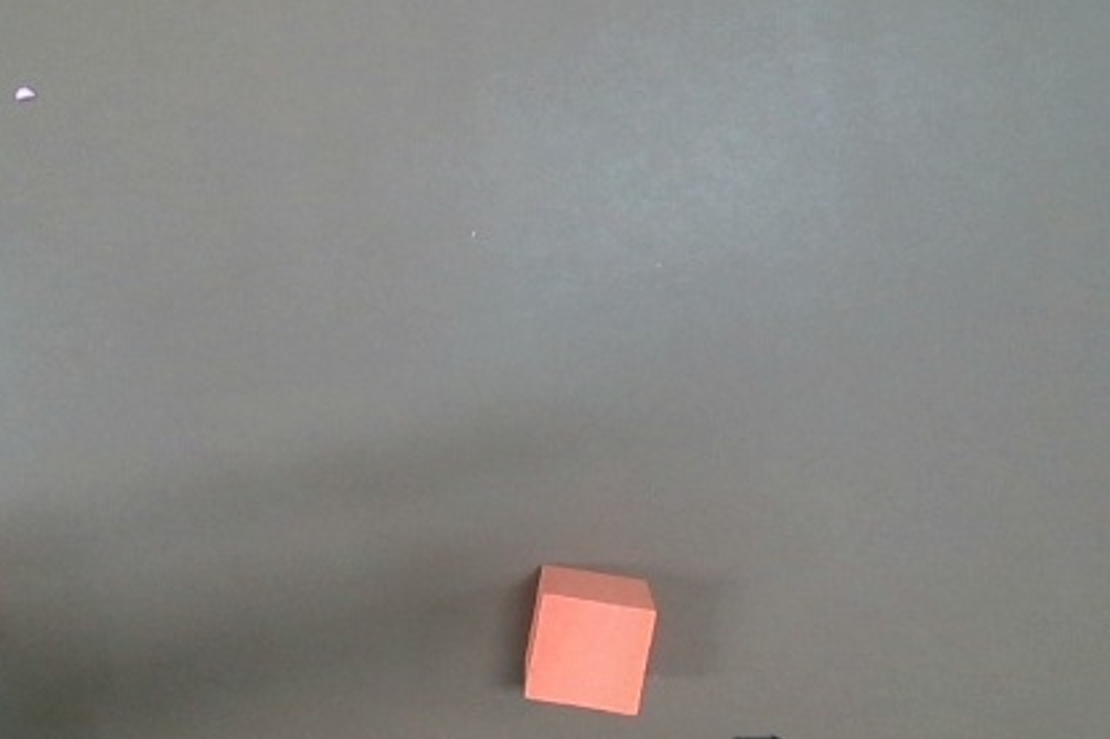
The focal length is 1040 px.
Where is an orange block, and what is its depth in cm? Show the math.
Position in the image: (591, 633)
Edge pixels: (580, 704), (601, 575)
Size in the image = √((601 − 580)² + (704 − 575)²) = 131 px
Physical size ≈ 7.0 cm
Depth = focal length × physical size ÷ size in the image = 1040 × 7.0 ÷ 131 = 55.6 cm
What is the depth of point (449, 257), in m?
0.59
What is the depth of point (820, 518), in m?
0.60
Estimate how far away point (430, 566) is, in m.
0.61
